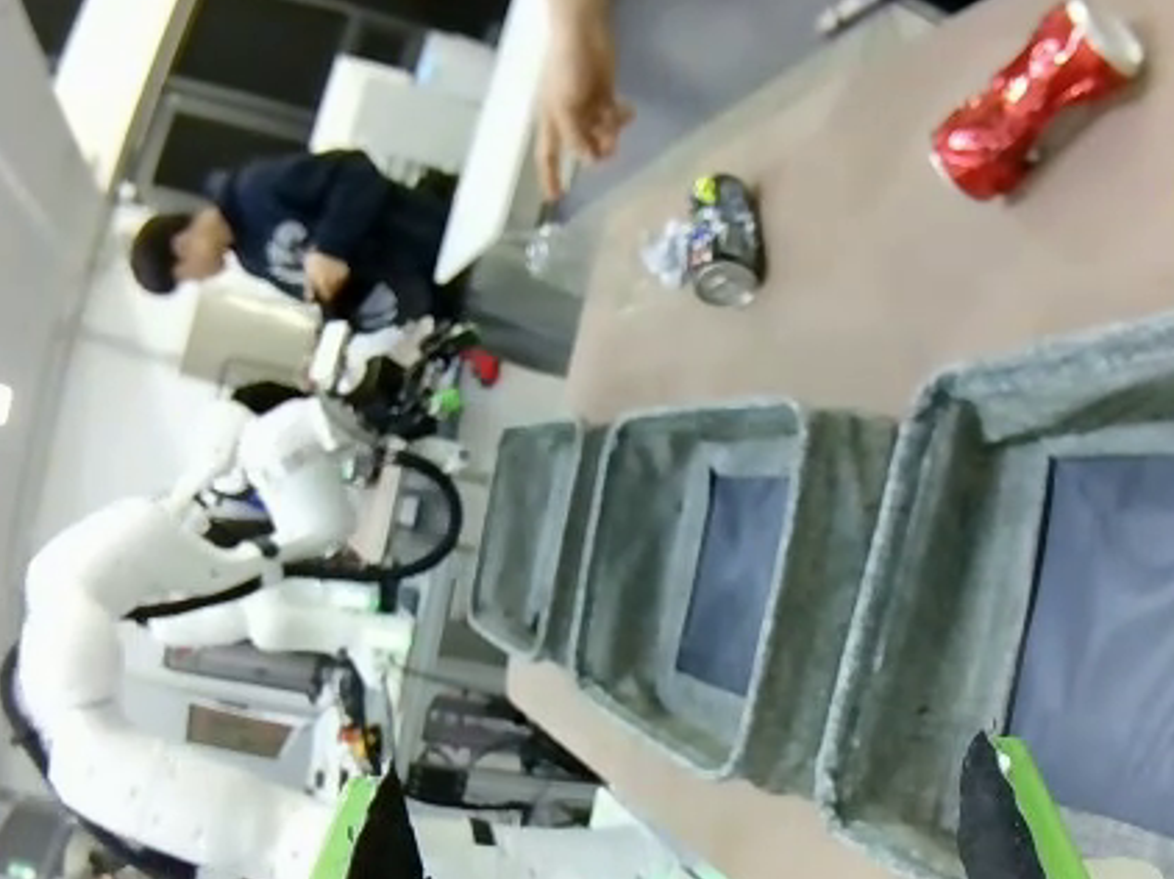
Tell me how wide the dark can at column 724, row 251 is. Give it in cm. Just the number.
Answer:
6.0
